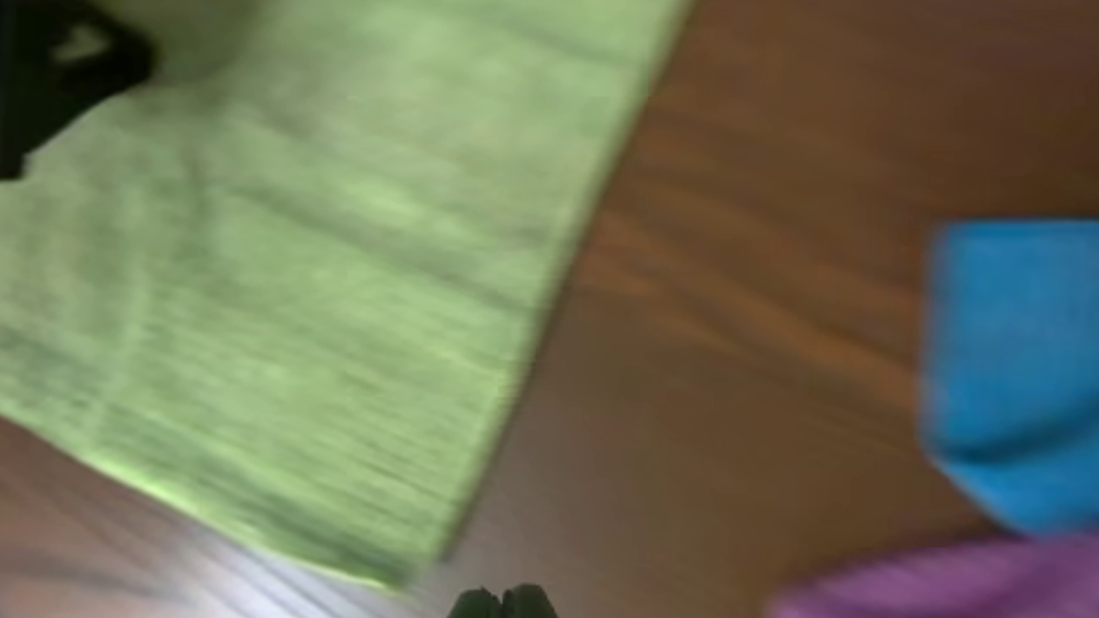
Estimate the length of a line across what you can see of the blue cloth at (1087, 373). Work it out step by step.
Real size ≈ 10.1 cm
Opposite edges: (1087, 222), (1087, 527)
Size in the image = 527 - 222 = 305 px
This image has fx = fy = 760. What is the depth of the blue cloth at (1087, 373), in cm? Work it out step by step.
Distance = focal length * real size / size in the image = 760 * 10.1 / 305 = 25.2 cm
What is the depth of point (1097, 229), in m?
0.253
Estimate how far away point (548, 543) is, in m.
0.287
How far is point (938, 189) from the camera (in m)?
0.270
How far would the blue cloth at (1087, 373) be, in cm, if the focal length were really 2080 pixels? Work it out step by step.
Distance = focal length * real size / size in the image = 2080 * 10.1 / 305 = 68.9 cm
